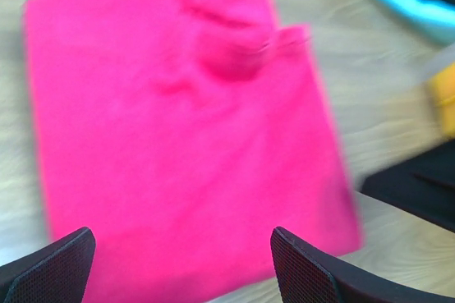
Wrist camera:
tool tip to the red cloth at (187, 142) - 9.2 centimetres
